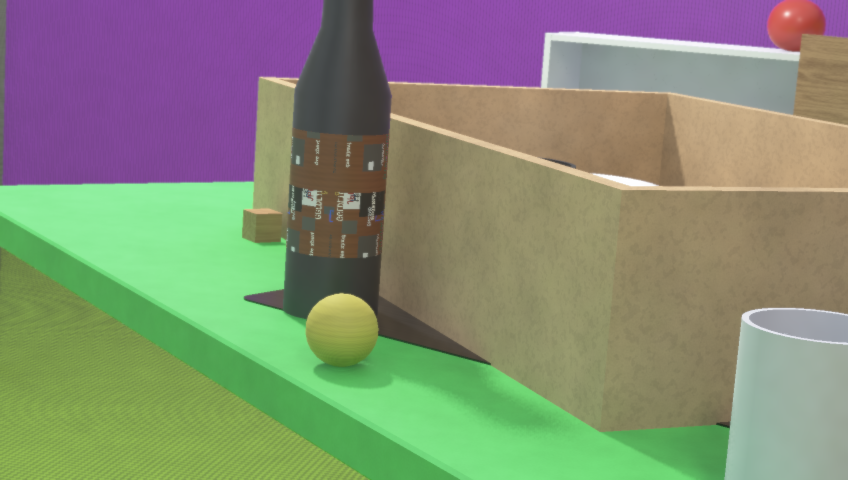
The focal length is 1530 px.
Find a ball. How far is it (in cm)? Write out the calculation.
Pixel: (341, 330)
Edges: (341, 294), (341, 366)
Size in pixels = 366 − 294 = 72 px
Actual size ≈ 3.9 cm
Distance = focal length × actual size ÷ size in pixels = 1530 × 3.9 ÷ 72 = 82.9 cm
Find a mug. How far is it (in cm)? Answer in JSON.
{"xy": [790, 397], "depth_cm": 63.3}
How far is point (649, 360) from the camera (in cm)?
75.5
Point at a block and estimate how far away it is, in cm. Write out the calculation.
Pixel: (261, 225)
Edges: (262, 209), (262, 242)
Size in pixels = 242 − 209 = 33 px
Actual size ≈ 2.6 cm
Distance = focal length × actual size ÷ size in pixels = 1530 × 2.6 ÷ 33 = 120.5 cm
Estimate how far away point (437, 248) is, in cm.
93.3
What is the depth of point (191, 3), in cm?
402.8
